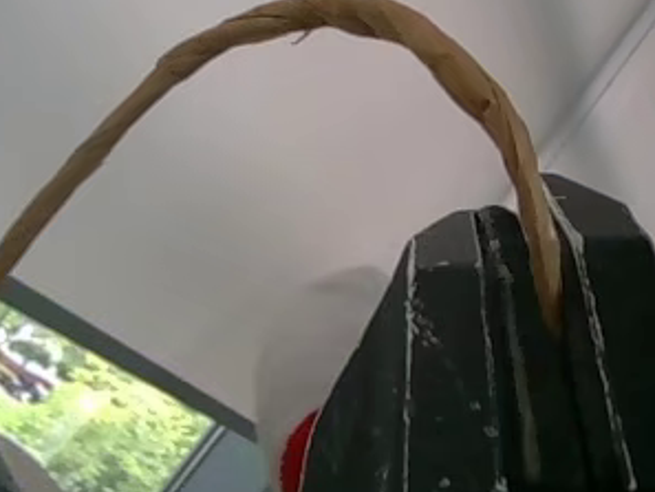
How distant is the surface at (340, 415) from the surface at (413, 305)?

~0.011 metres

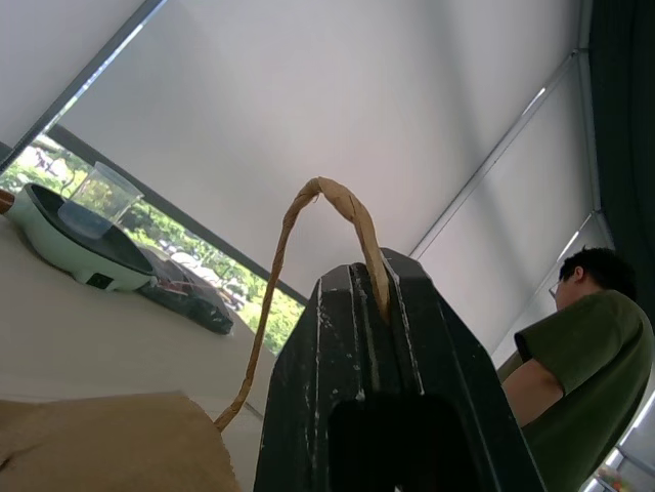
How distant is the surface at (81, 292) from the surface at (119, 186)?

~0.174 metres

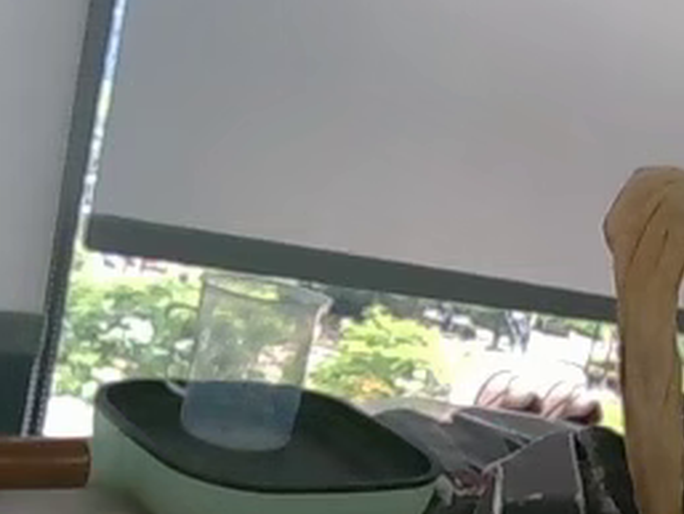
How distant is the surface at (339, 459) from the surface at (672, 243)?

~0.591 metres

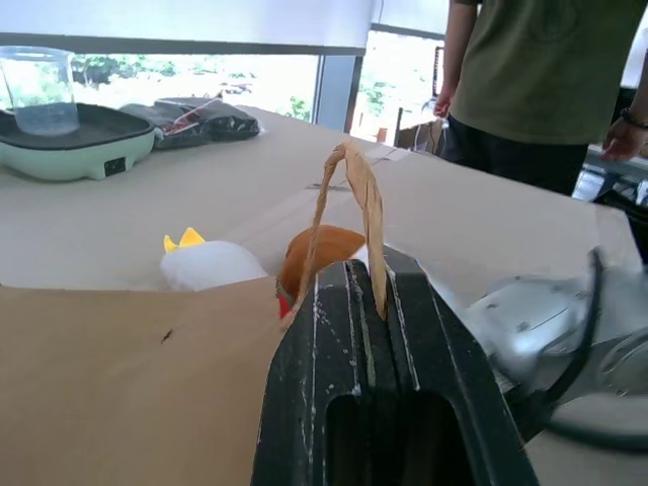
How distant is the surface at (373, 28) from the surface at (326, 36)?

~0.321 metres

